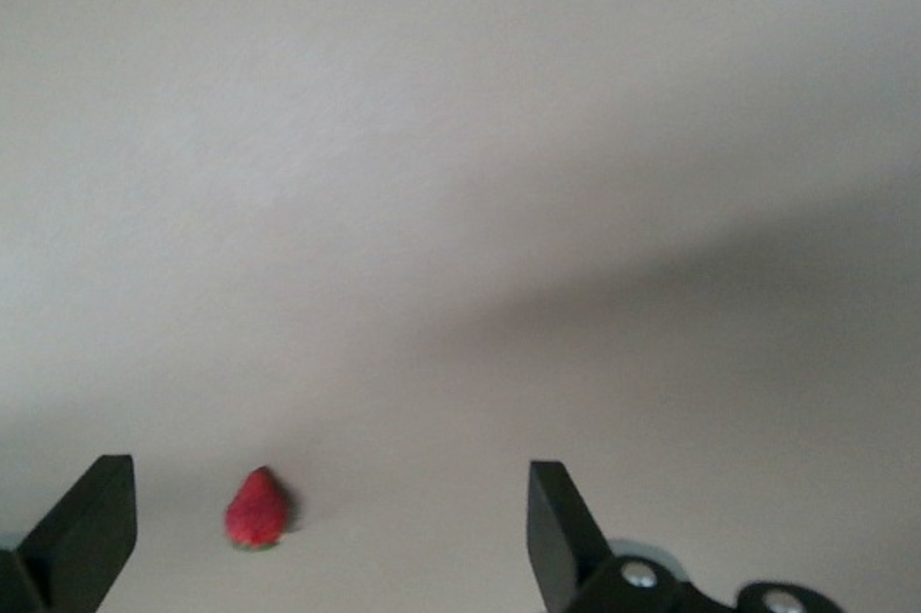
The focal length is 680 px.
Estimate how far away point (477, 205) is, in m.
0.317
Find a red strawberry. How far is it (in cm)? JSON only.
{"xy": [259, 513], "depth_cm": 34.0}
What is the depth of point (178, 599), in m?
0.387
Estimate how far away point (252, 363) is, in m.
0.352
